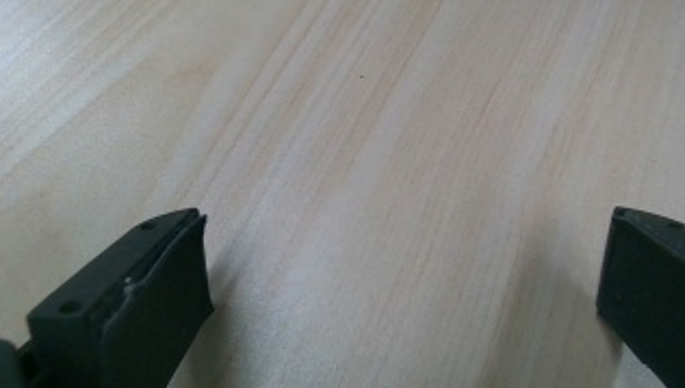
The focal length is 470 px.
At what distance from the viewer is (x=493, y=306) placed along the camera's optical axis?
100 mm

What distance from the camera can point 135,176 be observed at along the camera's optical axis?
11.9 centimetres

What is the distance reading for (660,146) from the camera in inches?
4.67

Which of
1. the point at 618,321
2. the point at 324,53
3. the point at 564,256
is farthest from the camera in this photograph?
the point at 324,53

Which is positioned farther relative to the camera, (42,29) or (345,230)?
(42,29)

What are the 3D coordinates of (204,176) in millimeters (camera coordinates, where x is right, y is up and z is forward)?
(-34, 4, 118)

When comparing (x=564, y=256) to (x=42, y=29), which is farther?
(x=42, y=29)

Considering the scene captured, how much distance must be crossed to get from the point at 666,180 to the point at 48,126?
0.523 feet

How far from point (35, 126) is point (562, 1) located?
0.521 ft

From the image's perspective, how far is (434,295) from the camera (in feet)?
0.334

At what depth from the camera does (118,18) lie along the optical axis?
0.149 m

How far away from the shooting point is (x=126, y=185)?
0.118m

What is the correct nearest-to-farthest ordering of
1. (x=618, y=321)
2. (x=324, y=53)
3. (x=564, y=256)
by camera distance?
(x=618, y=321) → (x=564, y=256) → (x=324, y=53)

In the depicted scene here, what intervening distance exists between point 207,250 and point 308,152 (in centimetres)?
3.5

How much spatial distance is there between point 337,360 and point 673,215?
86 millimetres

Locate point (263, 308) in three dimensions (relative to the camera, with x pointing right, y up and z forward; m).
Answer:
(-0.017, -0.025, 0.101)

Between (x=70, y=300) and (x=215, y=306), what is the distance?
43 mm

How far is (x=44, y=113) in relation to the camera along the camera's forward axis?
129 mm

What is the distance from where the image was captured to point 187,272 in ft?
0.268

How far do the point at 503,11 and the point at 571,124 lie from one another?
0.046 meters

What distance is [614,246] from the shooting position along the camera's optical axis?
0.082 meters

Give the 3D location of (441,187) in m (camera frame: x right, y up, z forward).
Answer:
(0.024, 0.002, 0.115)

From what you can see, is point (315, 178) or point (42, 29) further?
point (42, 29)
